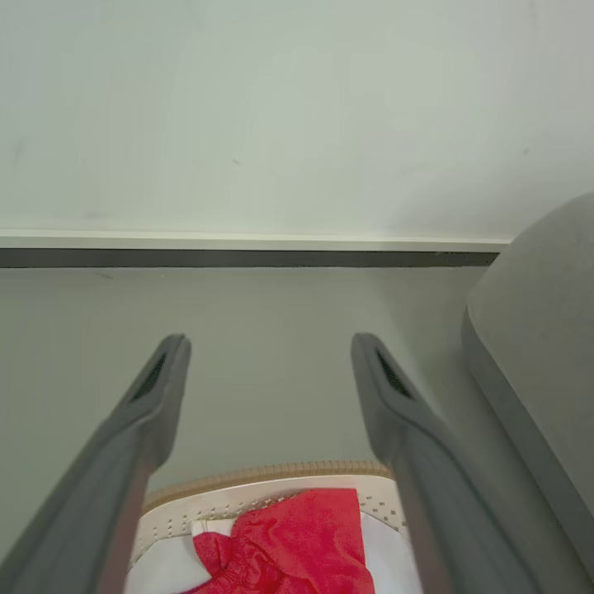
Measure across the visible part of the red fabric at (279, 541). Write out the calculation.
True span ≈ 15.2 cm
Edges: (194, 541), (362, 541)
Apparent span = 362 - 194 = 168 px
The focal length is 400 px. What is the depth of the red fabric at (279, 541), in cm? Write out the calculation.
Distance from the camera = focal length * true span / apparent span = 400 * 15.2 / 168 = 36.2 cm
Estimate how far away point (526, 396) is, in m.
0.485
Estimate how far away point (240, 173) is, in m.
0.582
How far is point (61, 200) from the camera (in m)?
0.556
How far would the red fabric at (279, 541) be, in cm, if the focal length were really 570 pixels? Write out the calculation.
Distance from the camera = focal length * true span / apparent span = 570 * 15.2 / 168 = 51.6 cm
